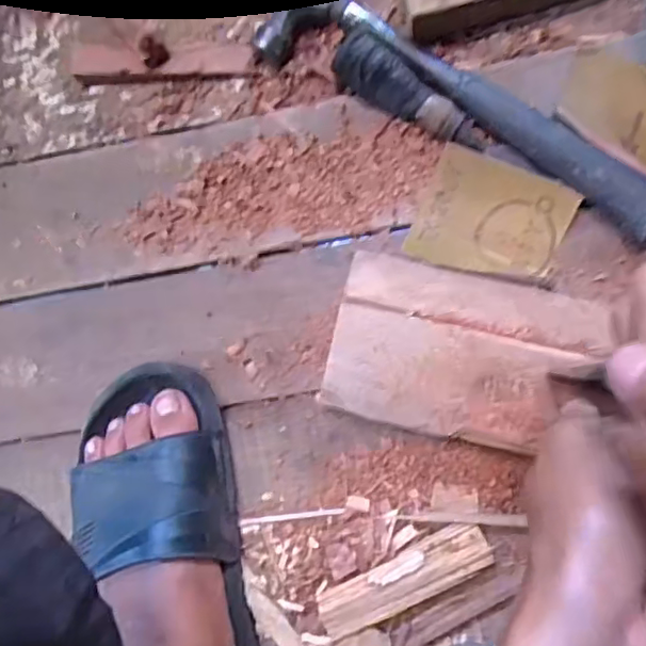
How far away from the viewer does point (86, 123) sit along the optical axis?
0.486 metres

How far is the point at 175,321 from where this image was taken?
475 millimetres

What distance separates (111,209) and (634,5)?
405 mm

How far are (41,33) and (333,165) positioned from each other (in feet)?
0.837

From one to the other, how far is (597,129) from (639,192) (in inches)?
2.23

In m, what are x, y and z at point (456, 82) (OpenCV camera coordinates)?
(0.094, -0.169, 0.442)

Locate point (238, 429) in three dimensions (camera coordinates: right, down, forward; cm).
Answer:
(-6.4, 8.0, 47.1)

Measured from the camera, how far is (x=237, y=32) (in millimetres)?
479

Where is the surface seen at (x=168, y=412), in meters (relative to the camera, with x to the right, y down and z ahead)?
(-0.108, 0.062, 0.440)

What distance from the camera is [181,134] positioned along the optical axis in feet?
1.562

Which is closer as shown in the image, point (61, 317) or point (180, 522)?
point (180, 522)

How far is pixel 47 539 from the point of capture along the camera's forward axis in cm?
29.3

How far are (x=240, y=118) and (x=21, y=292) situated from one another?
0.214 metres

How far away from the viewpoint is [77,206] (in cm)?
48.0

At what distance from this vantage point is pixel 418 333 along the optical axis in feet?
1.329

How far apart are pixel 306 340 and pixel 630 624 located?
280 mm

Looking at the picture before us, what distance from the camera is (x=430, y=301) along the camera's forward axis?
0.410 m

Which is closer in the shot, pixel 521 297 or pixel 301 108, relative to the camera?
pixel 521 297

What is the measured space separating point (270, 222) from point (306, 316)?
75 mm

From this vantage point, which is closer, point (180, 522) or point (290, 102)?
point (180, 522)

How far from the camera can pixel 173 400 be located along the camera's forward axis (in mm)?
444
